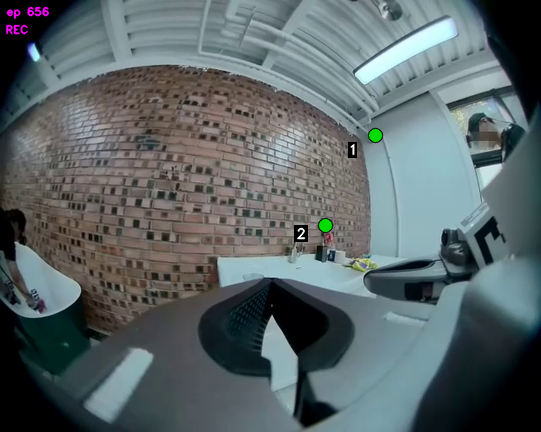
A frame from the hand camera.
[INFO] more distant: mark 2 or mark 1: mark 1
